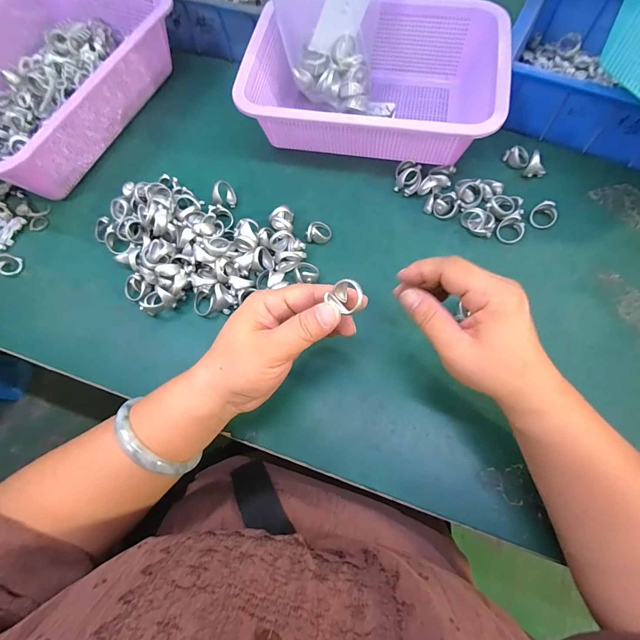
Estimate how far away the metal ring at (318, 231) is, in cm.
36.1
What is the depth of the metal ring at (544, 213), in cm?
34.9
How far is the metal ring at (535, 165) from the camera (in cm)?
36.8
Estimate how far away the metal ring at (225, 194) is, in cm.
38.1
